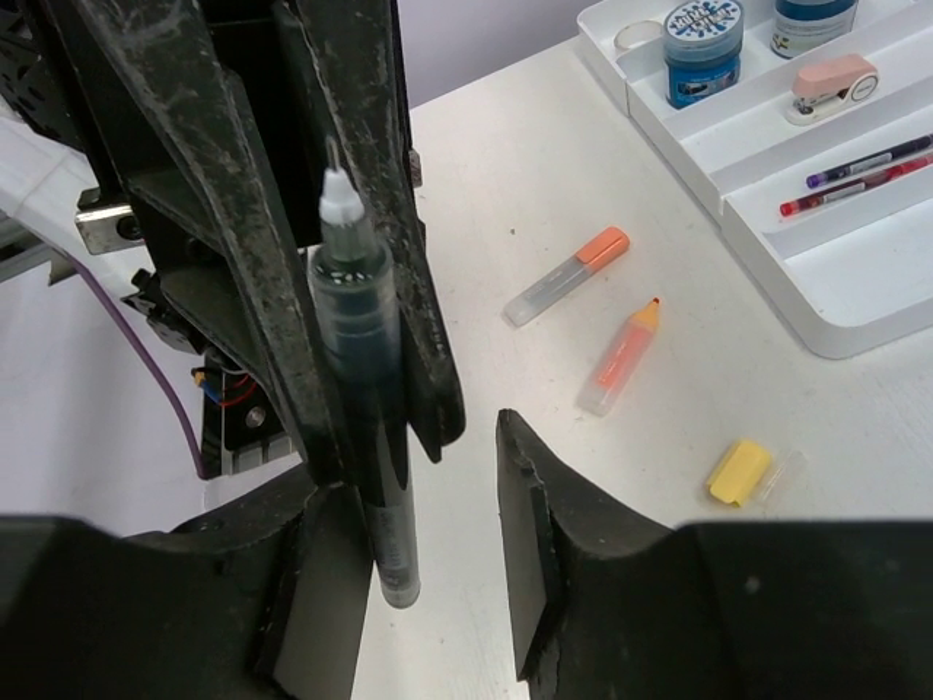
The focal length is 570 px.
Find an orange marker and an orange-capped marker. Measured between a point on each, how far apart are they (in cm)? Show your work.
Orange marker: at (617, 365), depth ≈ 41.4 cm
Orange-capped marker: at (610, 244), depth ≈ 46.5 cm
Offset in the image plane ≈ 9.8 cm
Depth offset = 46.5 - 41.4 = 5.1 cm
Distance = sqrt(offset in the image plane^2 + depth offset^2) = sqrt(9.8^2 + 5.1^2) = 11.0 cm
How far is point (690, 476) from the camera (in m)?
0.372
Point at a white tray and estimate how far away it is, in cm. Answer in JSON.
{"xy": [843, 269], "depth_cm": 40.7}
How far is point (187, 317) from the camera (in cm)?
11.9
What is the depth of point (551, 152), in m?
0.564
